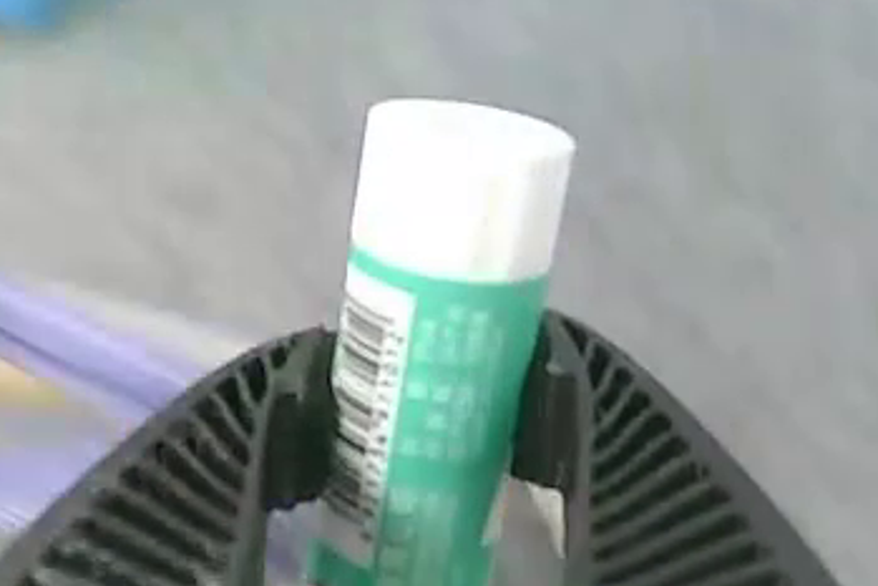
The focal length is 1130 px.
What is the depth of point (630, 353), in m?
0.374
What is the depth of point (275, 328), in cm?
40.0
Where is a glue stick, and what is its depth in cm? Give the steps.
Pixel: (446, 287)
Edges: (337, 409), (513, 436)
Size in the image = √((513 − 337)² + (436 − 409)²) = 178 px
True size ≈ 2.0 cm
Distance from the camera = focal length × true size ÷ size in the image = 1130 × 2.0 ÷ 178 = 12.7 cm
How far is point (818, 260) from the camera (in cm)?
39.2
